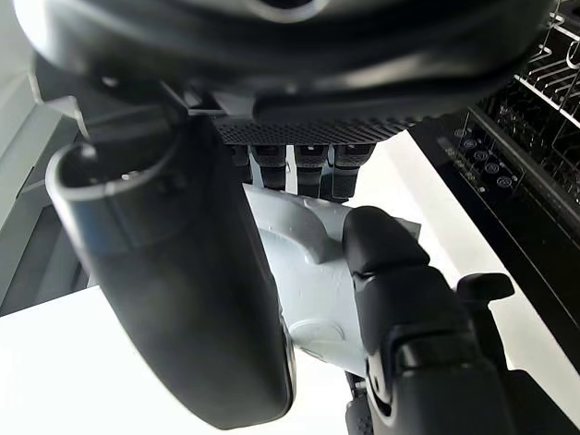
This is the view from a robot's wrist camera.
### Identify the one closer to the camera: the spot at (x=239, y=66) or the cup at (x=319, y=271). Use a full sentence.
Out of the spot at (x=239, y=66) and the cup at (x=319, y=271), closest to the camera is the spot at (x=239, y=66).

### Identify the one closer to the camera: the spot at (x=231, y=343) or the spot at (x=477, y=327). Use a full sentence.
Out of the spot at (x=231, y=343) and the spot at (x=477, y=327), closest to the camera is the spot at (x=231, y=343).

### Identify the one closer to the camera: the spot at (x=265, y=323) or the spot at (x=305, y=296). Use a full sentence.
Out of the spot at (x=265, y=323) and the spot at (x=305, y=296), closest to the camera is the spot at (x=265, y=323).

